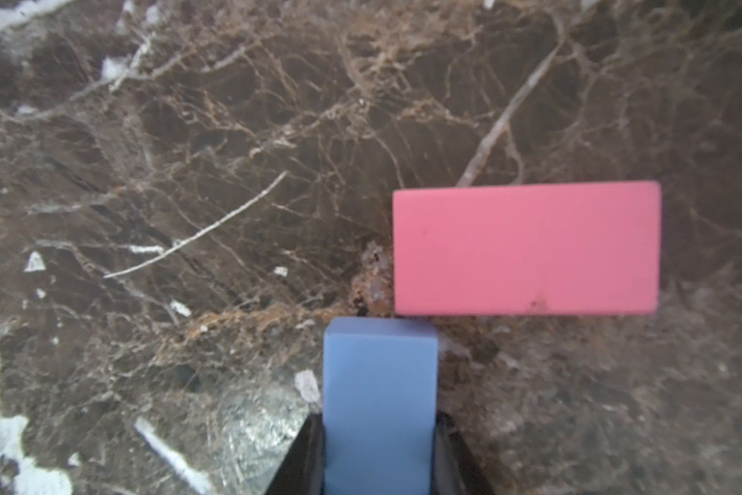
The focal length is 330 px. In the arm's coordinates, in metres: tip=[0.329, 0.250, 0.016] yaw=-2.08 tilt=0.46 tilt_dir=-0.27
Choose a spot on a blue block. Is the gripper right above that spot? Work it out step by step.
Blue block: at (380, 372)
Where the gripper would land: (377, 433)
Gap right in the picture ~ 0.002 m
Gap up in the picture ~ 0.021 m
Picture right, in the arm's axes = (cos(yaw), sin(yaw)) = (cos(-2.08), sin(-2.08)) = (-0.487, -0.873)
Picture up, in the arm's axes = (-sin(yaw), cos(yaw)) = (0.873, -0.487)
Move = gap right * picture right + gap up * picture up = 0.002 * (-0.487, -0.873) + 0.021 * (0.873, -0.487) = (0.017, -0.012) m
Target = tip + move = (0.329, 0.250) + (0.017, -0.012) = (0.346, 0.238) m
Distance to move = sqrt(0.017**2 + (-0.012)**2) = 0.021 m
Lined up (within 0.02 m)? 0.021 >= 0.02, so no
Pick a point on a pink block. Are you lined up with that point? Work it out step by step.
Pink block: at (526, 248)
Where the gripper would land: (377, 433)
Gap right in the picture ~ 0.036 m
Gap up in the picture ~ 0.050 m
Picture right, in the arm's axes = (cos(yaw), sin(yaw)) = (cos(-2.08), sin(-2.08)) = (-0.487, -0.873)
Picture up, in the arm's axes = (-sin(yaw), cos(yaw)) = (0.873, -0.487)
Move = gap right * picture right + gap up * picture up = 0.036 * (-0.487, -0.873) + 0.050 * (0.873, -0.487) = (0.026, -0.056) m
Target = tip + move = (0.329, 0.250) + (0.026, -0.056) = (0.355, 0.194) m
Distance to move = sqrt(0.026**2 + (-0.056)**2) = 0.062 m
Lined up (within 0.02 m)? 0.062 >= 0.02, so no
